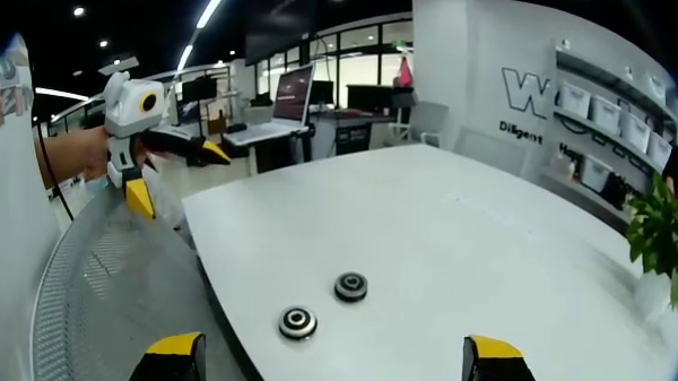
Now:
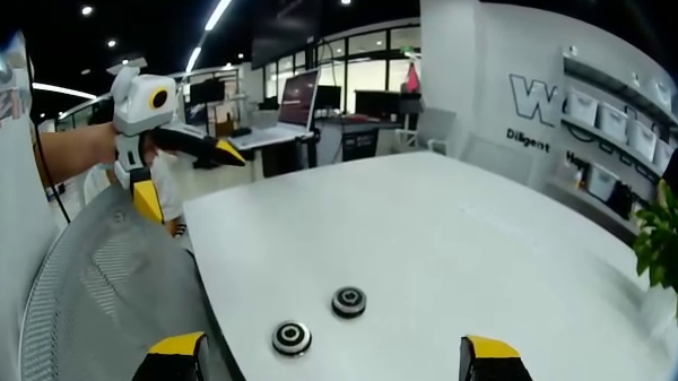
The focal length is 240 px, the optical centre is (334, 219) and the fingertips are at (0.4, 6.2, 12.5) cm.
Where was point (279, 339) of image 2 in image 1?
[286, 324]
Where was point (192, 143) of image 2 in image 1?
[180, 144]
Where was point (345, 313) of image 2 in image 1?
[347, 297]
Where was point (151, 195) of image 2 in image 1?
[143, 192]
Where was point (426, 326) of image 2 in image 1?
[426, 310]
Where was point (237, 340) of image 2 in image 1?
[245, 326]
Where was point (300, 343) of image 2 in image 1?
[306, 328]
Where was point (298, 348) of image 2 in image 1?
[304, 332]
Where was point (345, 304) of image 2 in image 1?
[347, 289]
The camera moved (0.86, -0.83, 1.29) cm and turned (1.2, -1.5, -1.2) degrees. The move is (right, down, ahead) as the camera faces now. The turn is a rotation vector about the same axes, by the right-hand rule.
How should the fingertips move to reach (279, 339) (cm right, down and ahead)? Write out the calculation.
In image 1: (286, 324)
Lens distortion: too large to triangulate
Estimated depth ≈ 22.8 cm
Right of the camera ≈ -5.8 cm
Down from the camera ≈ 12.8 cm
Offset = (right, down, depth) - fingertips = (-5.8, 12.8, 22.8) - (0.4, 6.2, 12.5) = (-6.2, 6.6, 10.3) cm
If I closed now, would that point be between the fingertips? no
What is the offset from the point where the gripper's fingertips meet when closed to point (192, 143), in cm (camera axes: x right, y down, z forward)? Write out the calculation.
In image 1: (180, 144)
Lens distortion: too large to triangulate
Estimated depth ≈ 24.7 cm
Right of the camera ≈ -17.4 cm
Down from the camera ≈ -9.5 cm
Offset = (right, down, depth) - fingertips = (-17.4, -9.5, 24.7) - (0.4, 6.2, 12.5) = (-17.8, -15.7, 12.2) cm
If I closed now, would that point be between the fingertips? no
